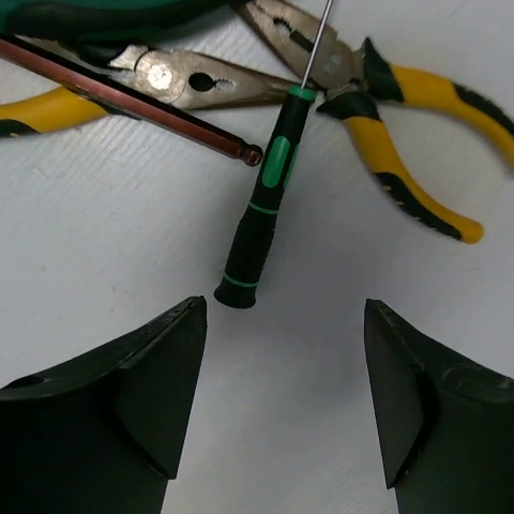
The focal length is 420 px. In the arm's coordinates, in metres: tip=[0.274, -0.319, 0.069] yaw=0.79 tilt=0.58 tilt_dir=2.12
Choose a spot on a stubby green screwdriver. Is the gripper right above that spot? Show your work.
Stubby green screwdriver: at (253, 241)
Spot straight below the gripper: (270, 260)
Offset right in the image ≈ -0.008 m
Offset up in the image ≈ 0.014 m
Image right, in the arm's axes = (cos(yaw), sin(yaw)) = (cos(0.79), sin(0.79)) = (0.704, 0.710)
Image up, in the arm's axes = (-sin(yaw), cos(yaw)) = (-0.710, 0.704)
Move = offset right × image right + offset up × image up = -0.008 × (0.704, 0.710) + 0.014 × (-0.710, 0.704) = (-0.016, 0.004) m
Target = tip + move = (0.274, -0.319) + (-0.016, 0.004) = (0.258, -0.315) m
Length of the move = √((-0.016)² + 0.004²) = 0.016 m
Lined up (within 0.02 m)? 0.016 < 0.02, so yes
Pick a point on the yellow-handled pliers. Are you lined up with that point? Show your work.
Yellow-handled pliers: at (354, 79)
Spot straight below the gripper: (270, 260)
Offset right in the image ≈ 0.035 m
Offset up in the image ≈ 0.078 m
Image right, in the arm's axes = (cos(yaw), sin(yaw)) = (cos(0.79), sin(0.79)) = (0.704, 0.710)
Image up, in the arm's axes = (-sin(yaw), cos(yaw)) = (-0.710, 0.704)
Move = offset right × image right + offset up × image up = 0.035 × (0.704, 0.710) + 0.078 × (-0.710, 0.704) = (-0.031, 0.080) m
Target = tip + move = (0.274, -0.319) + (-0.031, 0.080) = (0.243, -0.239) m
Length of the move = √((-0.031)² + 0.080²) = 0.086 m
Lined up (within 0.02 m)? 0.086 ≥ 0.02, so no
